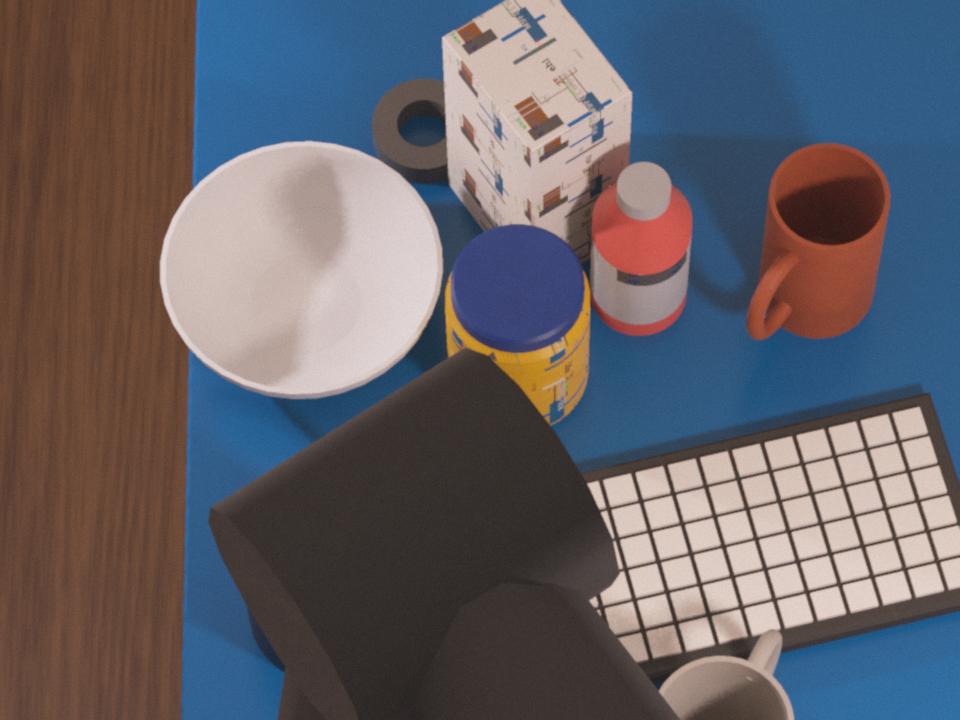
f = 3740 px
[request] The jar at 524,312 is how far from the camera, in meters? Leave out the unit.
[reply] 2.06
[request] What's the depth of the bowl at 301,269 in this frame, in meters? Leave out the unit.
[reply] 2.20
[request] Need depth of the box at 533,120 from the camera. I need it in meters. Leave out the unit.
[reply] 2.05
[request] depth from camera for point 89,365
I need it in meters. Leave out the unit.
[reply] 3.16
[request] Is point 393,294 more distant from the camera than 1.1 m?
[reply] yep
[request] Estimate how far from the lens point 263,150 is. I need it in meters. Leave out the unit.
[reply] 2.18
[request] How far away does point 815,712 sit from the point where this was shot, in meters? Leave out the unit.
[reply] 2.08
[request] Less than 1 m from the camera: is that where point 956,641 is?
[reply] nope
